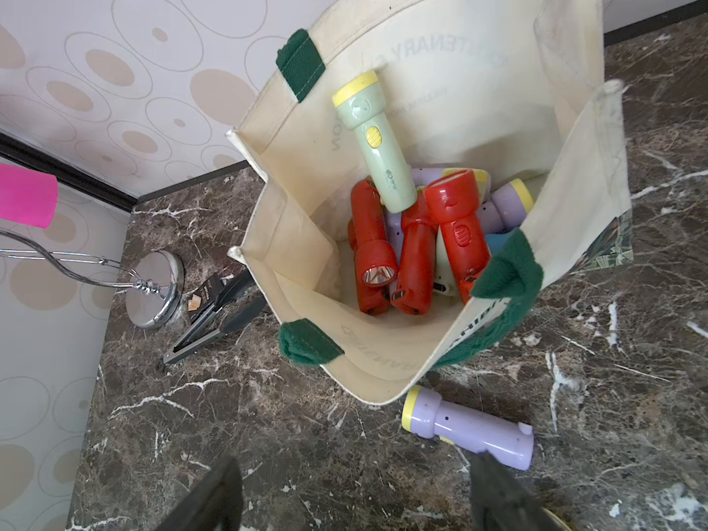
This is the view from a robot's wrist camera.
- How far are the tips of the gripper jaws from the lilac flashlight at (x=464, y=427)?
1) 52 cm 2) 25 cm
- 2
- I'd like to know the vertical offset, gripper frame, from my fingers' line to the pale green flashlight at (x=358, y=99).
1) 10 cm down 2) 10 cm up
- 2
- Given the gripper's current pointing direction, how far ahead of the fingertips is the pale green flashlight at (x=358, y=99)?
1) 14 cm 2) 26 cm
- 2
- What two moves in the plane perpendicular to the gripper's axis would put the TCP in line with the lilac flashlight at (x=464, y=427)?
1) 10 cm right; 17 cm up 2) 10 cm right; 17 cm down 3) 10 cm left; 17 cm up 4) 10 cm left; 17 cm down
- 2
